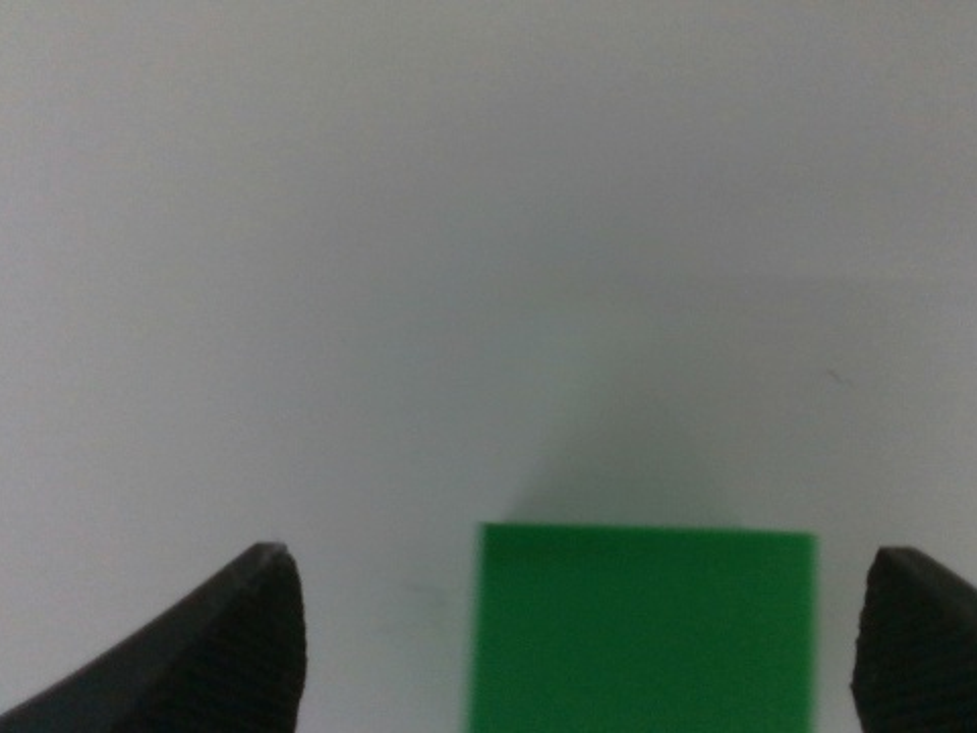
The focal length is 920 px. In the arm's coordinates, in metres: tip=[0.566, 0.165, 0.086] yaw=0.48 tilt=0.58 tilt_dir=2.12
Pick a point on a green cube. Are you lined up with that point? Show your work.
Green cube: pixel (646, 626)
Going straight down, the gripper lands at: (582, 602)
Offset right in the image: about 0.010 m
Offset up in the image: about -0.003 m
Image right, in the arm's axes = (cos(yaw), sin(yaw)) = (cos(0.48), sin(0.48)) = (0.887, 0.462)
Image up, in the arm's axes = (-sin(yaw), cos(yaw)) = (-0.462, 0.887)
Move = offset right * image right + offset up * image up = 0.010 * (0.887, 0.462) + (-0.003) * (-0.462, 0.887) = (0.010, 0.002) m
Target = tip + move = (0.566, 0.165) + (0.010, 0.002) = (0.576, 0.167) m
Distance to move = sqrt(0.010^2 + 0.002^2) = 0.010 m
Lined up (within 0.02 m)? 0.010 < 0.02, so yes
